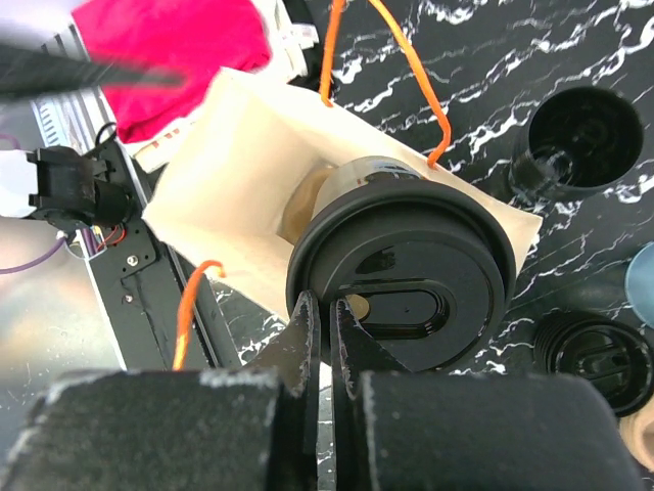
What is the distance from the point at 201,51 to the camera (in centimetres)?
50.2

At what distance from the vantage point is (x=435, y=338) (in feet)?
0.485

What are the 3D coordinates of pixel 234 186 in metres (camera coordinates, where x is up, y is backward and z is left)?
(0.054, -0.340, 0.082)

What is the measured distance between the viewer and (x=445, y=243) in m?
0.130

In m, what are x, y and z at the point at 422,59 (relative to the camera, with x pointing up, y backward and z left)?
(0.237, -0.496, -0.114)

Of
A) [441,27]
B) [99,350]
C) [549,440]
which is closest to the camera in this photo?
[549,440]

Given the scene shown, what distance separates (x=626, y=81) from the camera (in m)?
0.441

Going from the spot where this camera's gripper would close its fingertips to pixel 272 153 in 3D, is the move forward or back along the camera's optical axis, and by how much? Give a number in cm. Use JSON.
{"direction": "forward", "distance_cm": 21.5}

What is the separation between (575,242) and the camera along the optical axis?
1.448 ft

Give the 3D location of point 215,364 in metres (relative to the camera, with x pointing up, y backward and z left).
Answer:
(-0.153, -0.534, 0.155)

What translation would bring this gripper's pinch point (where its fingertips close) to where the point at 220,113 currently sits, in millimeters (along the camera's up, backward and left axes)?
(112, -120, 73)

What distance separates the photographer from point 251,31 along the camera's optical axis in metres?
0.489

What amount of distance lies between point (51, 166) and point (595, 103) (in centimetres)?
54.9

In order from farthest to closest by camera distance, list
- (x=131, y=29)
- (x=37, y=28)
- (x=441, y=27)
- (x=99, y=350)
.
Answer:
(x=37, y=28), (x=99, y=350), (x=131, y=29), (x=441, y=27)

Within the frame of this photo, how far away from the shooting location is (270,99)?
28.5cm

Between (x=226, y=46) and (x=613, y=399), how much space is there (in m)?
0.565

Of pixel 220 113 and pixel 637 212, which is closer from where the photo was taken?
pixel 220 113

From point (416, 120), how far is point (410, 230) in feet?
1.323

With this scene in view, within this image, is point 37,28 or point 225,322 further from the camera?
point 37,28

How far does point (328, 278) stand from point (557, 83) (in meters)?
0.464

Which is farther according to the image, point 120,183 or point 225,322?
point 120,183

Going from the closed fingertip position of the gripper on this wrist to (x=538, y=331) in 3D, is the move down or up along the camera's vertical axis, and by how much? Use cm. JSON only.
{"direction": "down", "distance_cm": 7.1}

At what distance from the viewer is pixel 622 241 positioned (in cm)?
43.1

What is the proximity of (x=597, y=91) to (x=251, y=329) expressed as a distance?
17.47 inches

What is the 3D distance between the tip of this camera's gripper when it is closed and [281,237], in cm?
32.8

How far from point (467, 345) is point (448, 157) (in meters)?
0.372

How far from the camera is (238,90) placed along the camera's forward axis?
270 millimetres
